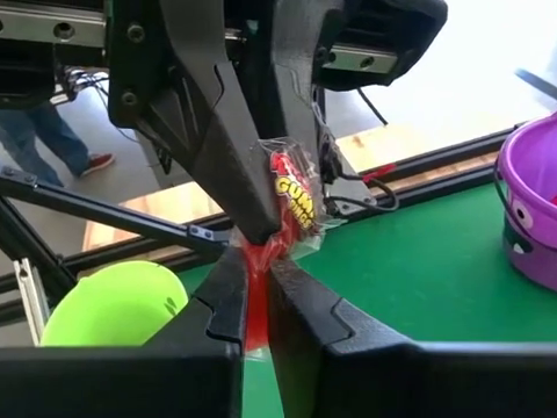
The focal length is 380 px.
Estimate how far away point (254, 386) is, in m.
0.392
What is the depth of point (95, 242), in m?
0.606
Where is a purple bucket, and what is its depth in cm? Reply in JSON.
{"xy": [550, 152], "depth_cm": 39.5}
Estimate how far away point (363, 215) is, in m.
0.511
